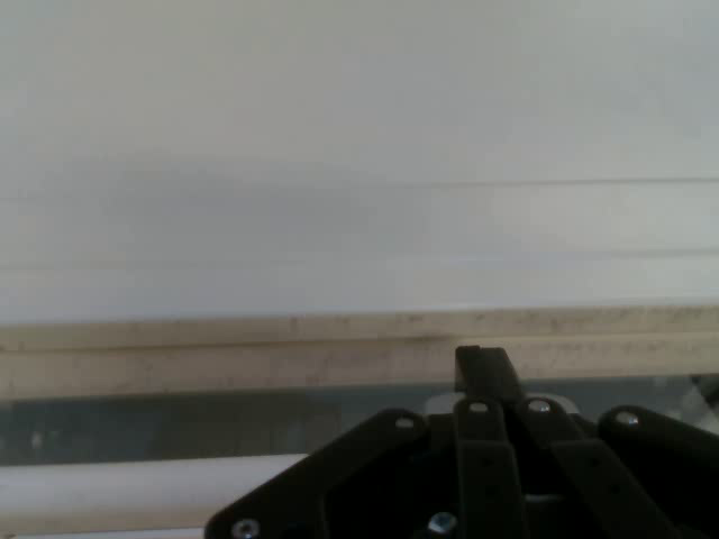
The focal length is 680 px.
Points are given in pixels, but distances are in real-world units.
direct distance the spot at pixel (617, 81)–the spot at pixel (48, 261)	23.6cm
the spot at pixel (48, 261) depth (from camera)	24.5cm
nearer the camera, the spot at pixel (442, 285) or the spot at pixel (565, 66)	The spot at pixel (442, 285)
viewer distance to the spot at pixel (245, 193)	26.2cm
viewer distance to the spot at pixel (526, 368)	25.4cm
